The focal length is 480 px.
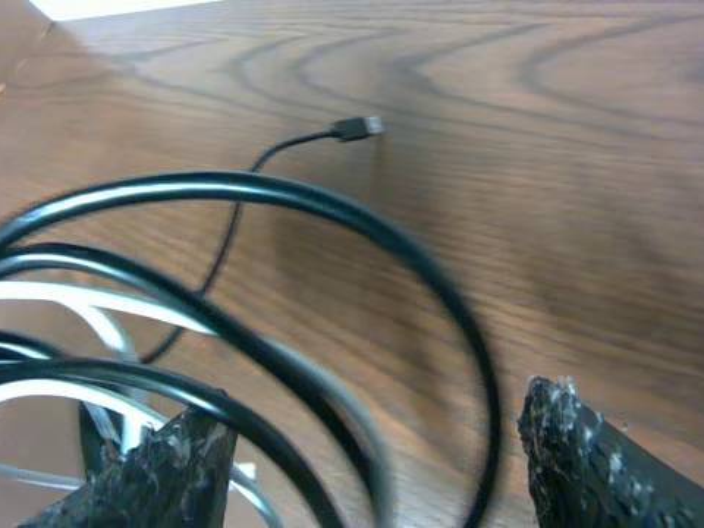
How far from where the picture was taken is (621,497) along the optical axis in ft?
0.195

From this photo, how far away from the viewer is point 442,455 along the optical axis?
0.229m

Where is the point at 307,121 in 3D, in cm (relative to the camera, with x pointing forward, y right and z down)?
(38.3, -3.6, -11.5)

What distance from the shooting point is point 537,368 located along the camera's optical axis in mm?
226

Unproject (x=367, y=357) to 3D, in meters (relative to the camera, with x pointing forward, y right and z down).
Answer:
(0.270, 0.009, 0.053)

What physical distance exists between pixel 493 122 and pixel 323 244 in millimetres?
135

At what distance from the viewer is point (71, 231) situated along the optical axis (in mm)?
473

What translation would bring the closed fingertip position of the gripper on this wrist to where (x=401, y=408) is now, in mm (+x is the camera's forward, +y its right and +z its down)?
(153, 23, 41)

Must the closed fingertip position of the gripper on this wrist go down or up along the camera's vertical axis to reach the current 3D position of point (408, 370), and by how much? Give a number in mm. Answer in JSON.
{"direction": "down", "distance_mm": 23}

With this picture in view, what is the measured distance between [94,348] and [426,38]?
354 millimetres

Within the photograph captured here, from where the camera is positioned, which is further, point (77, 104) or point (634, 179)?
point (77, 104)

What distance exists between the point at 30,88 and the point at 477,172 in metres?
0.707

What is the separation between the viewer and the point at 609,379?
21.0 centimetres

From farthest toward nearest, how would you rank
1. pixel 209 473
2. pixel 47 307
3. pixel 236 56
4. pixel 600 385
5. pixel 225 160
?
pixel 236 56 → pixel 47 307 → pixel 225 160 → pixel 600 385 → pixel 209 473

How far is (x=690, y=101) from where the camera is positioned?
0.810 feet

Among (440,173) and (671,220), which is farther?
(440,173)

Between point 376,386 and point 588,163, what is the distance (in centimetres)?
17.0

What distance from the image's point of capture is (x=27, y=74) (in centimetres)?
73.1

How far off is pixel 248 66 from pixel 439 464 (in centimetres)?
39.2

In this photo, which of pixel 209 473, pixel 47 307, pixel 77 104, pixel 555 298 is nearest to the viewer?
pixel 209 473

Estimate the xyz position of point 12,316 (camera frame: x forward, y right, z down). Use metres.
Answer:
(0.456, -0.321, 0.049)

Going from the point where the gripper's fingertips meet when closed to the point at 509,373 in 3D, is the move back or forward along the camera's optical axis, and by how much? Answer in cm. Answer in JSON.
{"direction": "forward", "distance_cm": 13.6}

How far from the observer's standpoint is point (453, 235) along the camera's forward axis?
27.8 cm

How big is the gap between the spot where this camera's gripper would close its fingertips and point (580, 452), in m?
0.041

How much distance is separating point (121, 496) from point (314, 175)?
0.999ft

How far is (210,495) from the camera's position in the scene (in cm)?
8.6

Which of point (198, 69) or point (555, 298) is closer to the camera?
point (555, 298)
